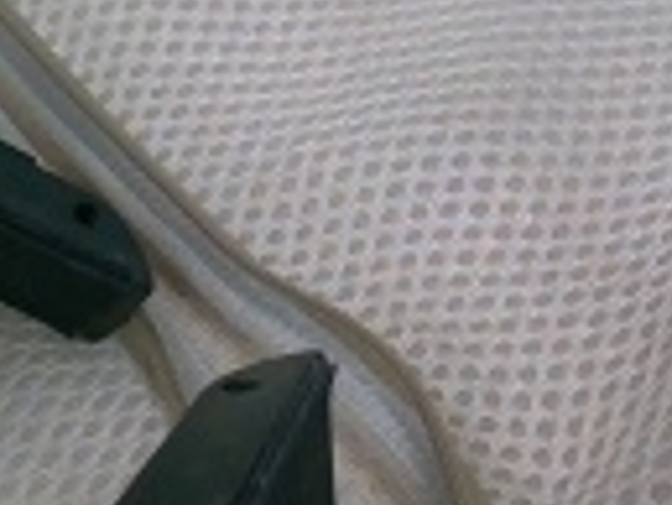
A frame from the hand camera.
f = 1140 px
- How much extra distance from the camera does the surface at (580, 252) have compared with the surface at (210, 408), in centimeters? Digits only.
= 6.4
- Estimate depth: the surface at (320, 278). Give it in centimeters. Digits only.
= 16.0
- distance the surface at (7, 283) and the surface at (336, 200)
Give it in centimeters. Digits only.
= 4.5
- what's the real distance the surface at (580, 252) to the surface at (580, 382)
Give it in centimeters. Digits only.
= 2.0
